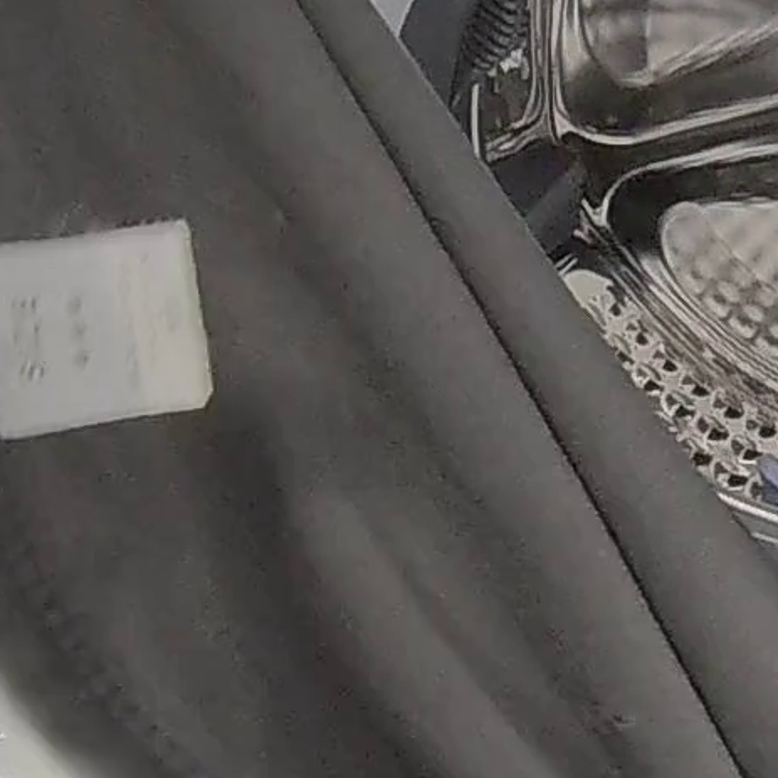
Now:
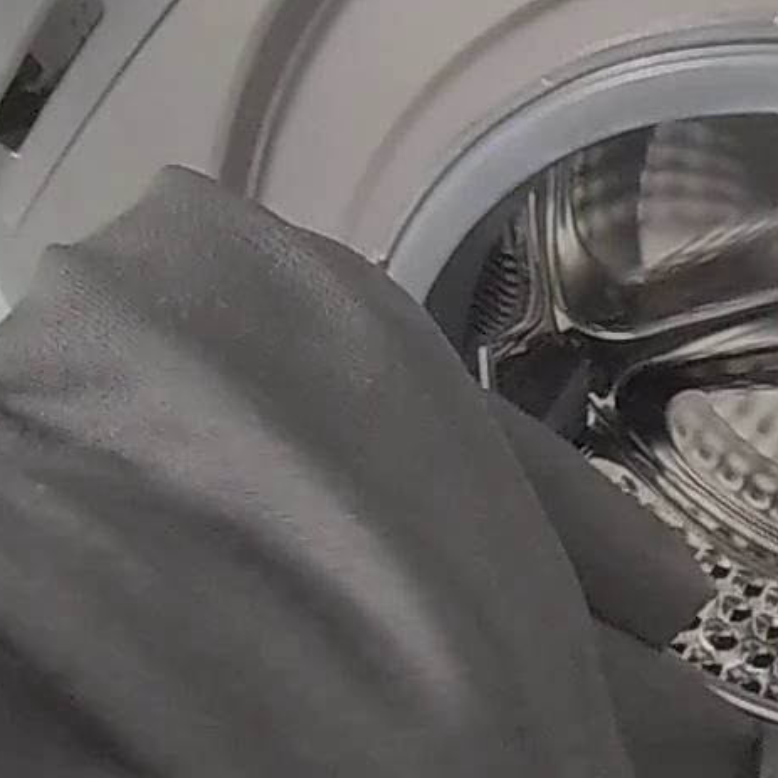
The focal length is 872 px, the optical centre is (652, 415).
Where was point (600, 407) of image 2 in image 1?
[592, 217]
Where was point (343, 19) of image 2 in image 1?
out of view
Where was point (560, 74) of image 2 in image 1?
out of view
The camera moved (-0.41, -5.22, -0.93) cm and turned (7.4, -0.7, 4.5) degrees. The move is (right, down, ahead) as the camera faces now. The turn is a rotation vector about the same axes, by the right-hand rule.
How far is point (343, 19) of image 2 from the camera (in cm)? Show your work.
Same point in image 1: out of view, so can't triangulate
Depth ≈ 23.5 cm
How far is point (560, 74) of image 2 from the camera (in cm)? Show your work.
Same point in image 1: out of view, so can't triangulate
Depth ≈ 21.5 cm
